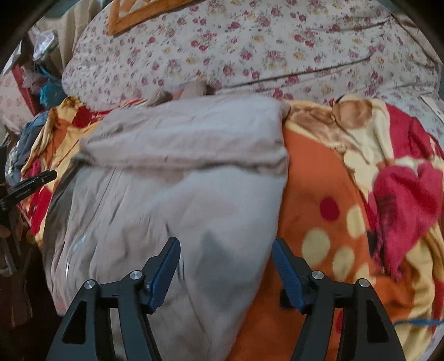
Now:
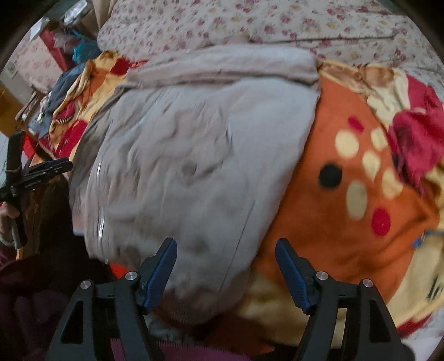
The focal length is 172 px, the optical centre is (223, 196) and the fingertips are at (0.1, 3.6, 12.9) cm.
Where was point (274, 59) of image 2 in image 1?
[228, 137]
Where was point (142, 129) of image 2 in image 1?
[96, 238]
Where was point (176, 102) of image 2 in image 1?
[125, 202]
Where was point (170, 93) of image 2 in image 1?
[119, 183]
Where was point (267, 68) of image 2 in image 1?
[220, 153]
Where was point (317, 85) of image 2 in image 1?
[283, 164]
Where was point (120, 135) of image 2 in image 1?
[78, 240]
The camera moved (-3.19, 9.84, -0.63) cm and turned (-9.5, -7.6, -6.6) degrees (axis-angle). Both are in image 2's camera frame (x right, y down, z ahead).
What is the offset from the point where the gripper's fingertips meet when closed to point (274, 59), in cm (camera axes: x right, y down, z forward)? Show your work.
Match in image 1: (228, 137)
Lens distortion: too large to triangulate
Estimated depth ≈ 17.9 cm
Right of the camera ≈ 7.2 cm
Down from the camera ≈ -19.5 cm
Offset = (right, down, depth) - fingertips = (7.2, -19.5, 17.9) - (0.1, 3.6, 12.9) = (7.1, -23.1, 5.0) cm
If I closed now, would that point be between the fingertips? no
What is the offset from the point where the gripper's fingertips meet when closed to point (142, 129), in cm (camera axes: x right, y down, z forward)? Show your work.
Match in image 1: (96, 238)
Lens distortion: too large to triangulate
Estimated depth ≈ 20.0 cm
Right of the camera ≈ -10.9 cm
Down from the camera ≈ -9.1 cm
Offset = (right, down, depth) - fingertips = (-10.9, -9.1, 20.0) - (0.1, 3.6, 12.9) = (-11.0, -12.7, 7.1) cm
If I closed now, would that point be between the fingertips? no
